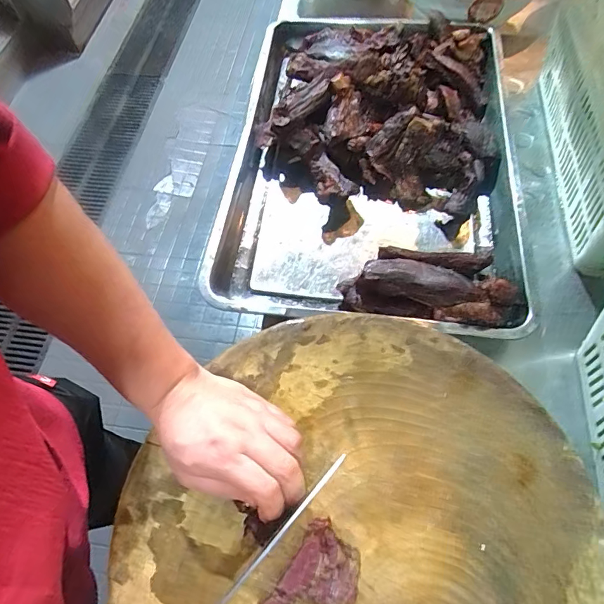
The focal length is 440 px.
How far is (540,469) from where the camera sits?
1.279 feet

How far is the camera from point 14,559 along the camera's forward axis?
0.782ft

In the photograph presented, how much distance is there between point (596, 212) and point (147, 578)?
623 millimetres

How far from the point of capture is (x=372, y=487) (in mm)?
394

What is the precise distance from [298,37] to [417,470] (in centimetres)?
76.3

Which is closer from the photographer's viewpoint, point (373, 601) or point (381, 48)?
point (373, 601)

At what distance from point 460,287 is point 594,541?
256 millimetres

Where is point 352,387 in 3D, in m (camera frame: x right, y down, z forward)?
(0.050, 0.084, 0.432)

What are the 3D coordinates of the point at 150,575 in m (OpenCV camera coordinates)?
(-0.124, 0.224, 0.358)

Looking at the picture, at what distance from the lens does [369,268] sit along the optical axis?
516mm

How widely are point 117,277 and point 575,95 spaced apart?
64.6 centimetres

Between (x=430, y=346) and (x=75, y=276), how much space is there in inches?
12.95

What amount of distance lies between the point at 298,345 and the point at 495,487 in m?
0.22

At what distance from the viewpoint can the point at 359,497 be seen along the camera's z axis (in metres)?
0.39

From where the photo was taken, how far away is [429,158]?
0.65 metres

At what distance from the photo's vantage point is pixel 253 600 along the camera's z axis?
0.35 metres

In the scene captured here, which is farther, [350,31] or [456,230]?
[350,31]

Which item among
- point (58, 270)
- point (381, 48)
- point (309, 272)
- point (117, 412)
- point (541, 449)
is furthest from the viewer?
point (381, 48)

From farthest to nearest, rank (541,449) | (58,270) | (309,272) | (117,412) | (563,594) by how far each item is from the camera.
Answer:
(117,412)
(309,272)
(541,449)
(563,594)
(58,270)

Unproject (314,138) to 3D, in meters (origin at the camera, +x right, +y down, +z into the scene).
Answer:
(0.018, -0.242, 0.642)

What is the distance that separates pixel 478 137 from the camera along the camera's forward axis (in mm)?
643

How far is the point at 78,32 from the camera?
7.523 ft
